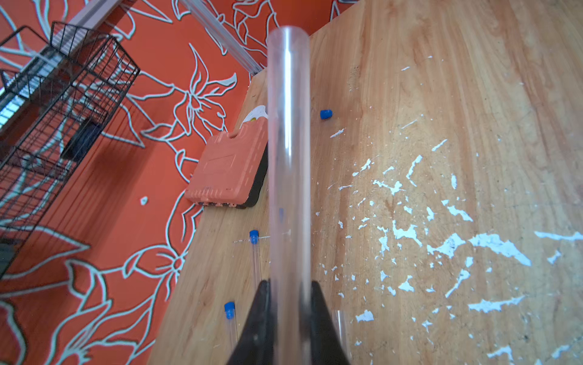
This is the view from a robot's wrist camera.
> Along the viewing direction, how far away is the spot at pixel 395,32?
Roughly 14.8 inches
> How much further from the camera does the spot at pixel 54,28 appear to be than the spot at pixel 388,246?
Roughly 7.5 inches
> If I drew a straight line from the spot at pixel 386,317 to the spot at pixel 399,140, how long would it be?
Roughly 7.9 inches
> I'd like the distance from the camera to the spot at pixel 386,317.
Roughly 8.2 inches
